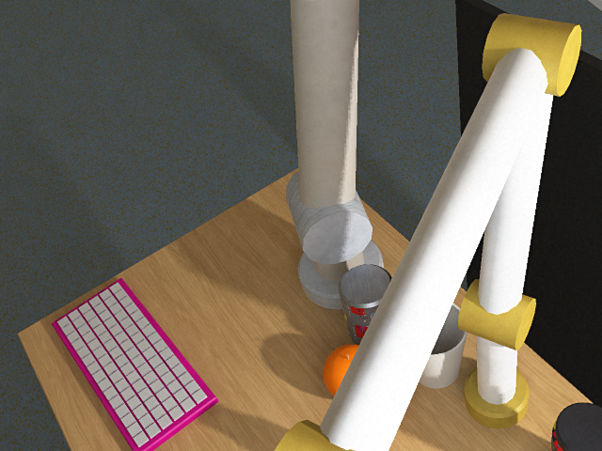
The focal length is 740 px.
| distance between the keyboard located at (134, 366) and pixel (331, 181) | 16 inches |
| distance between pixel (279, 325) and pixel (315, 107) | 15 inches |
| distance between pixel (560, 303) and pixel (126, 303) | 36 inches |
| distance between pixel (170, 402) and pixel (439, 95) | 83 inches |
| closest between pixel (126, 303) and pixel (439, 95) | pixel (126, 303) |
